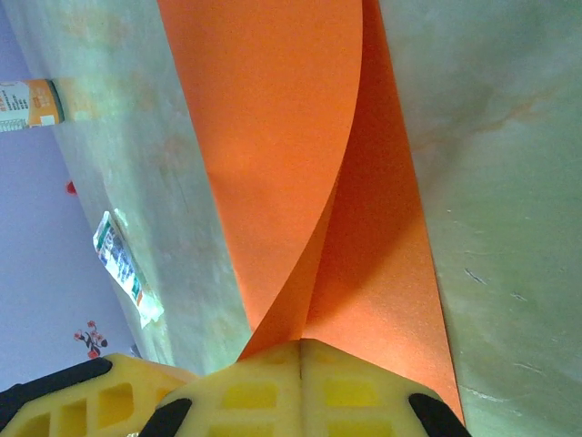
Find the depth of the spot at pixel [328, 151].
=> 97 millimetres
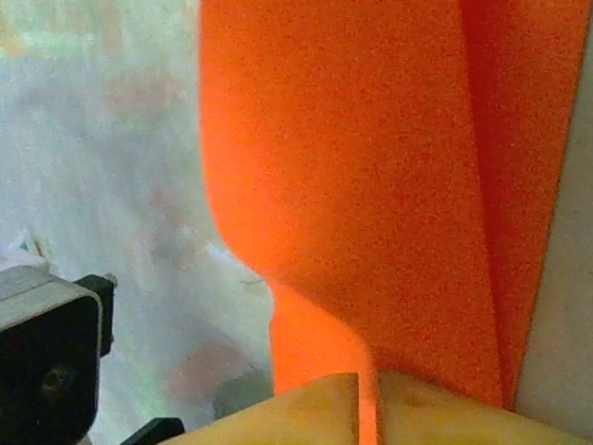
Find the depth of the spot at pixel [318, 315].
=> 99 millimetres
